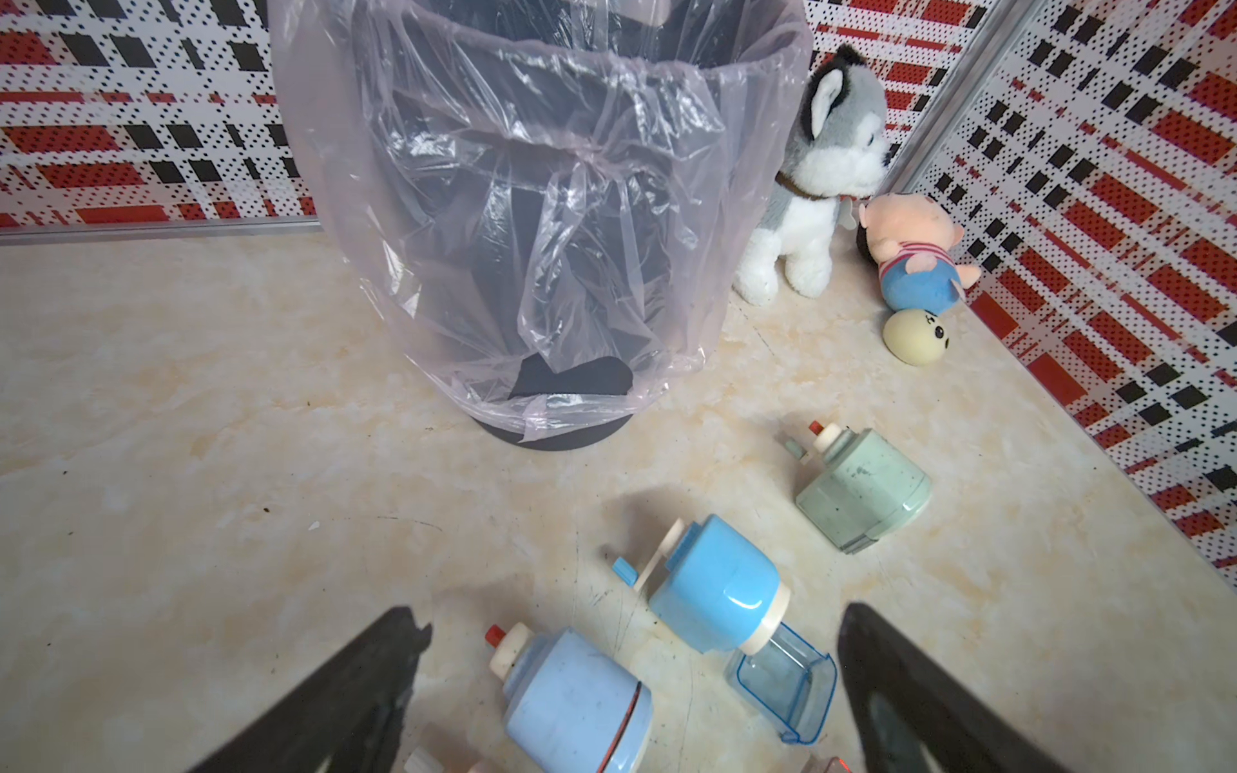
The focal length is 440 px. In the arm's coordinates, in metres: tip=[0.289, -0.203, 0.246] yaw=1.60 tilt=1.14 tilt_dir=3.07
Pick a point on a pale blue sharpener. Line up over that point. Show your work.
Pale blue sharpener: pixel (575, 696)
Spot straight below the gripper: (563, 693)
Offset right in the image ~ 0.006 m
Offset up in the image ~ 0.000 m
Image right, in the arm's axes = (cos(yaw), sin(yaw)) = (cos(1.60), sin(1.60)) = (-0.029, 1.000)
Image up, in the arm's axes = (-sin(yaw), cos(yaw)) = (-1.000, -0.029)
Move = offset right * image right + offset up * image up = 0.006 * (-0.029, 1.000) + 0.000 * (-1.000, -0.029) = (0.000, 0.006) m
Goal = tip + move = (0.289, -0.203) + (0.000, 0.006) = (0.289, -0.197) m
Distance to move = sqrt(0.000**2 + 0.006**2) = 0.006 m
Lined up before the move (within 0.02 m)? 0.006 < 0.02, so yes
